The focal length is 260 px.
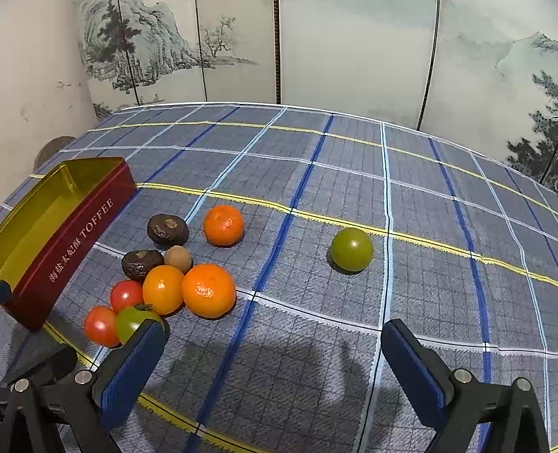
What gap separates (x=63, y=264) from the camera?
0.193m

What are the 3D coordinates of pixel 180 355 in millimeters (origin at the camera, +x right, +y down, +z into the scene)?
(-71, 92, 159)

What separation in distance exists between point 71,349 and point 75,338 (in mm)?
96

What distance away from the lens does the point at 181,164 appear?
1.146 feet

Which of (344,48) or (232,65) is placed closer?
(344,48)

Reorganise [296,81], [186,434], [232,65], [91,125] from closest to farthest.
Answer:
[186,434] → [296,81] → [232,65] → [91,125]

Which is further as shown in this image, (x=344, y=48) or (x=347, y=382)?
(x=344, y=48)

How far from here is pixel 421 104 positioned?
2.224ft

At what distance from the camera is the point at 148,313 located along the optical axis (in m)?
0.153

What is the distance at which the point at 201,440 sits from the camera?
0.115 m

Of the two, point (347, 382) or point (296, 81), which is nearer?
point (347, 382)

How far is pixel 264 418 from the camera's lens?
129 millimetres

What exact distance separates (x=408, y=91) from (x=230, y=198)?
72.6cm

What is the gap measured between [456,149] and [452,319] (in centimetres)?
41.0

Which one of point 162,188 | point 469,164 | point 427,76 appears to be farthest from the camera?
point 427,76

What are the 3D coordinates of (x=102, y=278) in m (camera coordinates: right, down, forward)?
(-0.173, 0.048, 0.206)

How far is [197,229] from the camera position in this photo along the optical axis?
0.829 ft

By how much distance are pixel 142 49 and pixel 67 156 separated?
38.76 inches

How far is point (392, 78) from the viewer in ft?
2.169

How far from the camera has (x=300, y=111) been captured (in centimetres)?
50.8

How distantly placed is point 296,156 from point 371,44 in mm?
592

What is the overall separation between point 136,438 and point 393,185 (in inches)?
14.65

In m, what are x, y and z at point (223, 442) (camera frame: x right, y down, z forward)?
(-0.034, 0.134, 0.116)
